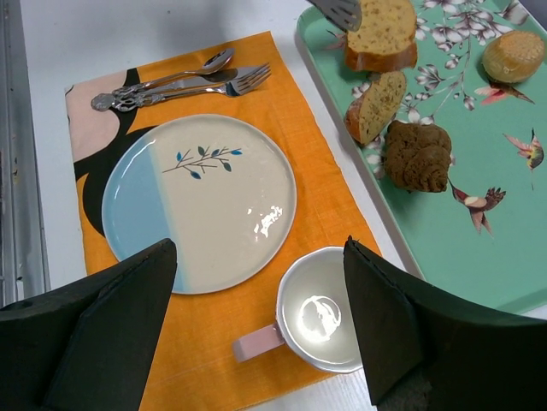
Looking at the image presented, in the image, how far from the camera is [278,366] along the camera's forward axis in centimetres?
30.2

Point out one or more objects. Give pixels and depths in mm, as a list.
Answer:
- smaller bread slice (376,104): 366 mm
- broad bread slice (382,34): 403 mm
- green tray (479,248): 347 mm
- plate (201,201): 363 mm

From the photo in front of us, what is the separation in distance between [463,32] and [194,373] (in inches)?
21.32

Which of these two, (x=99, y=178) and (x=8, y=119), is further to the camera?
(x=8, y=119)

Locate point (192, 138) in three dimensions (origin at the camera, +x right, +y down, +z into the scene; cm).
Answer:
(-9.5, -8.5, 39.3)

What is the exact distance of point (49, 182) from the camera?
38.5 centimetres

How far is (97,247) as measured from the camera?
13.67 inches

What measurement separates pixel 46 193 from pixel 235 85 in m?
0.258

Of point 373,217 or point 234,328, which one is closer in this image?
point 234,328

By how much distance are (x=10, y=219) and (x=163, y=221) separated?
0.180 m

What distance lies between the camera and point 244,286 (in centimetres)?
33.0

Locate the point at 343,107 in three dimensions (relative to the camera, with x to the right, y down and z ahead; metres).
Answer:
(0.086, -0.128, 0.415)

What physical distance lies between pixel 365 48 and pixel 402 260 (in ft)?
0.831

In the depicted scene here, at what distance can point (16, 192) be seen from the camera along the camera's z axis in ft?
1.259

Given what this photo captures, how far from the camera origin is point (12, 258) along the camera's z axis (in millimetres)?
357

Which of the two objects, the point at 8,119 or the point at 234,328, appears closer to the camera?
the point at 234,328

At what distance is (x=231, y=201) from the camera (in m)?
0.362

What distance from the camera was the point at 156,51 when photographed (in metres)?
0.457
